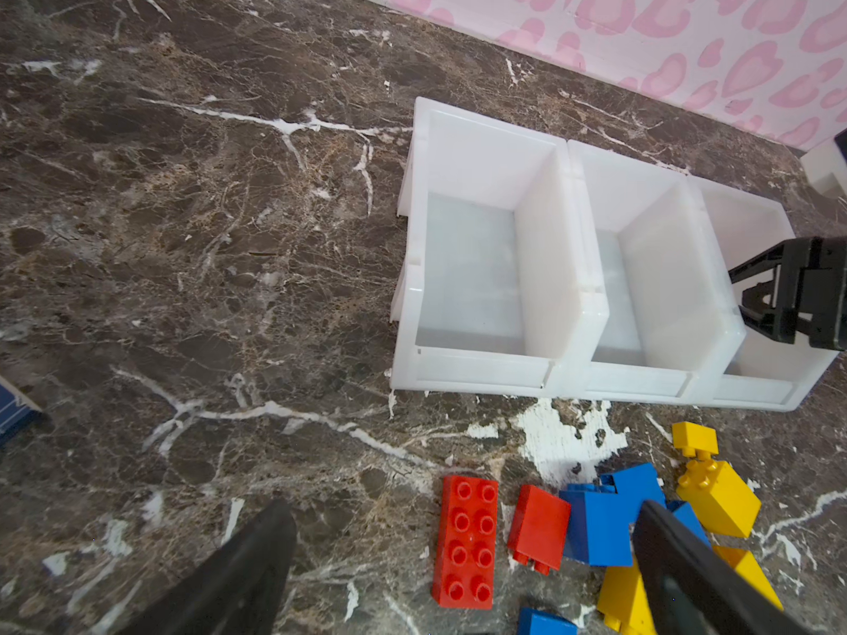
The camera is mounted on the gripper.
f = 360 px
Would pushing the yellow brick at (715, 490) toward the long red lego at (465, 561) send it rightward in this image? no
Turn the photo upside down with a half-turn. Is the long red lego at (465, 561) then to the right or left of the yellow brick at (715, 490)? right
